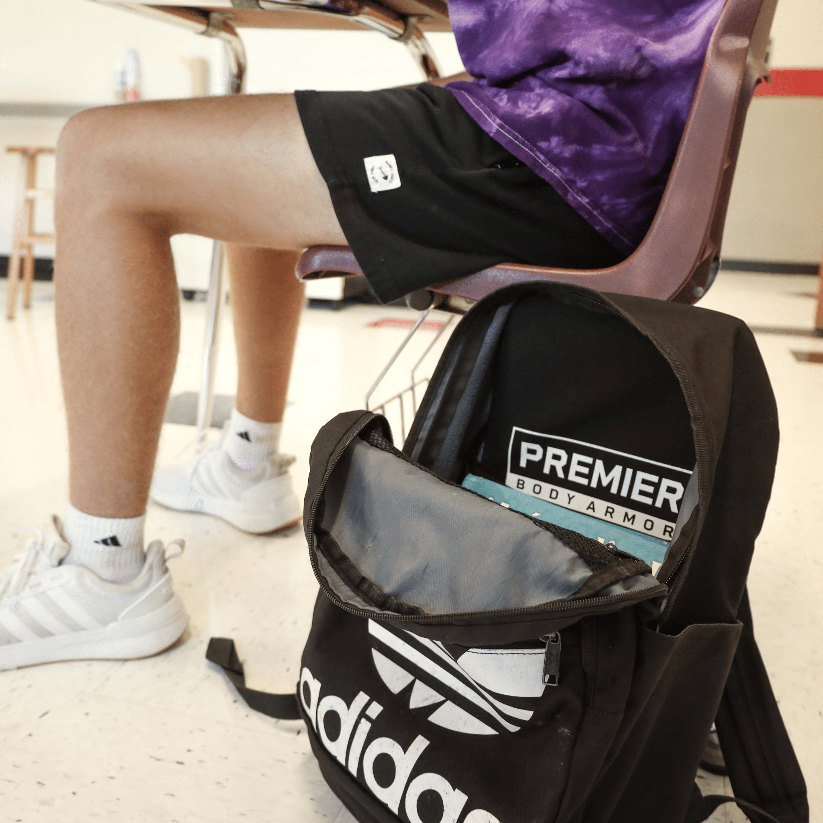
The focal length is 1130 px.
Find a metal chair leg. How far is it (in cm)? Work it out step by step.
Position in the image: (216, 249)
Edge pixels: (200, 440), (223, 19)
Apparent span = √((223 - 200)² + (440 - 19)²) = 422 px
True span ≈ 70.5 cm
Distance = focal length · true span / apparent span = 1130 · 70.5 / 422 = 188.8 cm
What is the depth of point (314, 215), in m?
1.312
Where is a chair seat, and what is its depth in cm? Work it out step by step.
Position in the image: (496, 276)
Edge pixels: (299, 266), (677, 285)
Apparent span = √((677 - 299)² + (285 - 266)²) = 378 px
True span ≈ 42.9 cm
Distance = focal length · true span / apparent span = 1130 · 42.9 / 378 = 128.2 cm
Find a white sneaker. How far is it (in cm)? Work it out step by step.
Position in the image: (230, 490)
Edge pixels: (155, 479), (298, 502)
Apparent span = √((298 - 155)² + (502 - 479)²) = 145 px
True span ≈ 23.2 cm
Distance = focal length · true span / apparent span = 1130 · 23.2 / 145 = 180.8 cm
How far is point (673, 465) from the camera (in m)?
1.133
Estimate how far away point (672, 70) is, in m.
1.254
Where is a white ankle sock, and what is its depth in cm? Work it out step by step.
Position in the image: (105, 544)
Edge pixels: (62, 524), (143, 561)
Apparent span = √((143 - 62)² + (561 - 524)²) = 89 px
True span ≈ 11.0 cm
Distance = focal length · true span / apparent span = 1130 · 11.0 / 89 = 139.7 cm
